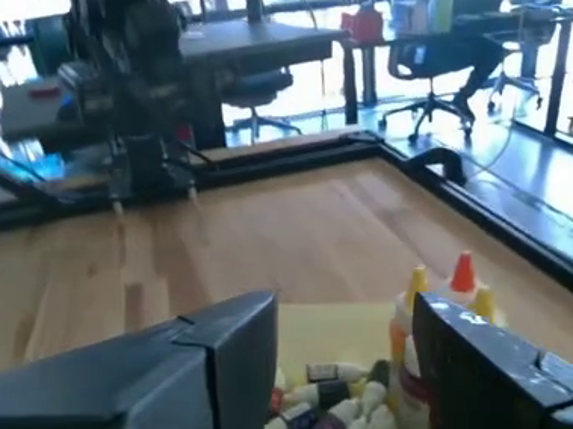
Estimate how far from the lens the spot at pixel <11, 92> is. (in metres) Number only.
=> 1.202
Please determine whether the spot at pixel <572, 310> is closer to the camera than the spot at pixel <100, 100>. Answer yes or no.
=> yes
What's the distance from my viewpoint to the spot at pixel <346, 192> (metres)? Number only.
=> 0.704
